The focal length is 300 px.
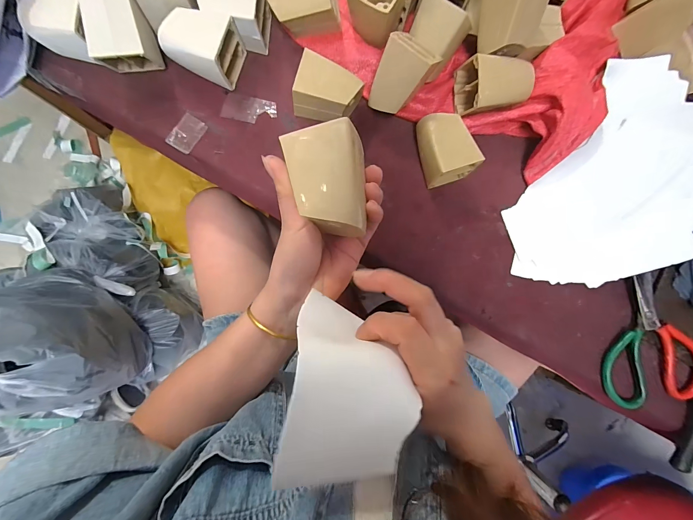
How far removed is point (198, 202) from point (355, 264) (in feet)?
1.19

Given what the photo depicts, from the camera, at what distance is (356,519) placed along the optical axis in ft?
0.67

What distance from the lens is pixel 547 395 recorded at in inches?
42.90

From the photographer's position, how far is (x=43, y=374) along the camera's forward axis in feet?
2.03

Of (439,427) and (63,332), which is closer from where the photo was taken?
(439,427)

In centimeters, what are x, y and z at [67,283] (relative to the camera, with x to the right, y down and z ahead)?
(-69.8, 5.7, 74.8)

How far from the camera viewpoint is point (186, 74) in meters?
0.38

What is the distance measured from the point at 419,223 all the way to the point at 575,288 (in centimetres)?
22.4

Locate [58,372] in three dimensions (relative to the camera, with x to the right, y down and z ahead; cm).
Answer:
(-57.7, 22.5, 60.2)

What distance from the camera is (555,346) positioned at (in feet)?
1.32

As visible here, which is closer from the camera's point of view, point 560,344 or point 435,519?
point 435,519

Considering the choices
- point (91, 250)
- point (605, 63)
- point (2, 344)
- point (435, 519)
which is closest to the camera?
point (435, 519)

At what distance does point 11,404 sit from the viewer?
616 mm

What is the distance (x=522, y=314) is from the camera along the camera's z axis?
0.40 metres

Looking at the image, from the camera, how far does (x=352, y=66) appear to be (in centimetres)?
38.0

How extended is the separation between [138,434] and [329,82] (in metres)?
0.38

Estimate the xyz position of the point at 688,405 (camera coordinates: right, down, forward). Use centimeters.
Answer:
(45.3, 19.2, 39.6)

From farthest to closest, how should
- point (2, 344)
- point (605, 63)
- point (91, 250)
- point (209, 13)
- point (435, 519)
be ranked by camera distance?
point (91, 250) → point (2, 344) → point (605, 63) → point (209, 13) → point (435, 519)

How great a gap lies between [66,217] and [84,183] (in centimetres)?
23.5

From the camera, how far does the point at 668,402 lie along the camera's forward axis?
0.40m

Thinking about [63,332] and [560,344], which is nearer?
[560,344]

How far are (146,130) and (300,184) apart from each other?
0.963 ft

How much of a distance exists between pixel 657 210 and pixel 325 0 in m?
0.46
